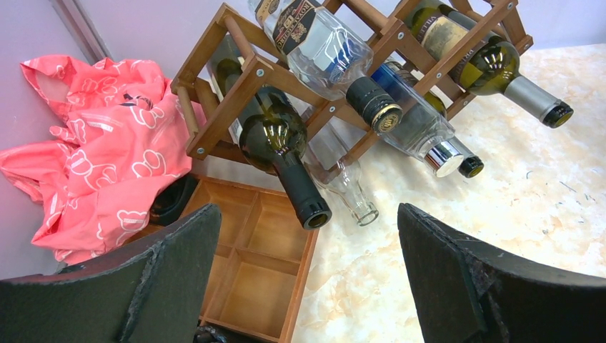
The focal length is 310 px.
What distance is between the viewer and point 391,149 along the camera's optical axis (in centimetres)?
52.3

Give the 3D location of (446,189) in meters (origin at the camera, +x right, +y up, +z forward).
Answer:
(0.212, -0.028, 0.469)

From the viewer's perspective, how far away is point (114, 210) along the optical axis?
33.5 cm

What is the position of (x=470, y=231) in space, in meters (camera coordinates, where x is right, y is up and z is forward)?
(0.225, -0.084, 0.425)

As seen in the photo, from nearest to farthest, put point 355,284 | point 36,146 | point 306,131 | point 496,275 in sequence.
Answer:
point 496,275
point 306,131
point 355,284
point 36,146

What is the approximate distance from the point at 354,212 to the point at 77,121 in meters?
0.343

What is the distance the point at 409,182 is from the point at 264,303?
276 millimetres

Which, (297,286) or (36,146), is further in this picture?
(36,146)

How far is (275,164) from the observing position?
30.4cm

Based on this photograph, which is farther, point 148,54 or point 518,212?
point 148,54

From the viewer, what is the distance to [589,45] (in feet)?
2.340

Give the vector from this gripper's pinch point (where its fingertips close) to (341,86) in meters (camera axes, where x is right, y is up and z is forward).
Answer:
(0.031, 0.097, 0.131)

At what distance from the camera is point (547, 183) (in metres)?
0.472

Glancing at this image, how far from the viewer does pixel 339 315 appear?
1.187ft

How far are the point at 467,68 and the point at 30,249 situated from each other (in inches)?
24.77

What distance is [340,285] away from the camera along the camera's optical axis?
1.261 ft

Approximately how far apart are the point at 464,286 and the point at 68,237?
1.299ft

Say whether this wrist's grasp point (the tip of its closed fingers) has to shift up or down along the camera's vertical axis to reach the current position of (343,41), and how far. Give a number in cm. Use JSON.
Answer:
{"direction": "up", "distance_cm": 13.6}

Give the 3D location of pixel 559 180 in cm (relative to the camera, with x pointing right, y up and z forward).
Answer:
(39.1, -1.4, 47.4)

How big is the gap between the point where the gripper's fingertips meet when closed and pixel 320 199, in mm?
127

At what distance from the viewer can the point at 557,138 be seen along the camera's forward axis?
1.742ft

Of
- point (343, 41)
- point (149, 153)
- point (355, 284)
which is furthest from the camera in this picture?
point (355, 284)

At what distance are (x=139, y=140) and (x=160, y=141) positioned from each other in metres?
0.024

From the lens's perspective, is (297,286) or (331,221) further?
(331,221)

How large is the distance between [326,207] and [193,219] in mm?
165

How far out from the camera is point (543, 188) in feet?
1.529

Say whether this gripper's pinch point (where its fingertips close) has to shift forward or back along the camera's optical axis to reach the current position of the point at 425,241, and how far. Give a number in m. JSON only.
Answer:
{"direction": "back", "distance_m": 0.036}
